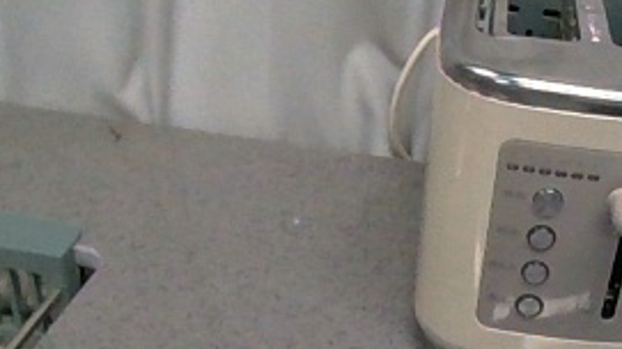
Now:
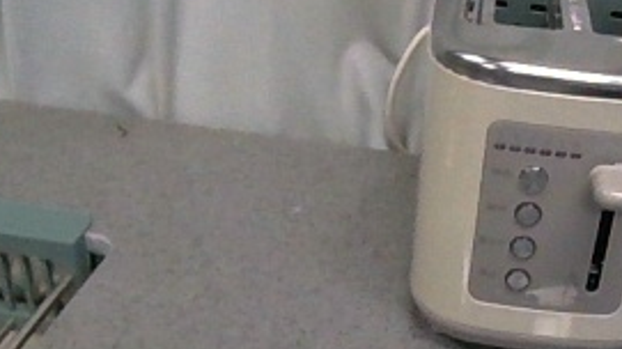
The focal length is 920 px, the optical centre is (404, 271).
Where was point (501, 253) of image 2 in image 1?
[512, 278]
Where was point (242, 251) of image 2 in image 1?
[238, 266]
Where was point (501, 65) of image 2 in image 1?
[514, 80]
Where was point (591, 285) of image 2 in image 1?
[606, 312]
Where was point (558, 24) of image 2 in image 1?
[574, 33]
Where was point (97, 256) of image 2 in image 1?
[87, 269]
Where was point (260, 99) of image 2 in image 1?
[259, 104]
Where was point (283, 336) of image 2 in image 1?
out of view
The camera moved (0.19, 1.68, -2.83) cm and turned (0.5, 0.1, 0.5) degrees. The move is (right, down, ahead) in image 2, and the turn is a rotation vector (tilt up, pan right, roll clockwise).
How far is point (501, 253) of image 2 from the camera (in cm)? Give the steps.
Match in image 1: (512, 278)
Lens distortion: small
Without the rotation = (512, 278) rotated by (-0.5, -0.1, -0.5) degrees = (510, 285)
Disparity in y = 285 - 253 = 32 px
Pixels from centre = 285 - 271 = 14 px
Depth = (focal length · move down - pixels from centre · move ahead) / disparity = (920 · 1.68 - 14 · (-2.83)) / 32 = (1545.6 - (-39.62)) / 32 = 1585.22 / 32 = 49.5 cm
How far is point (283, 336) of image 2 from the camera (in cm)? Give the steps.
Match in image 1: out of view, so can't triangulate
Depth ≈ 55.0 cm
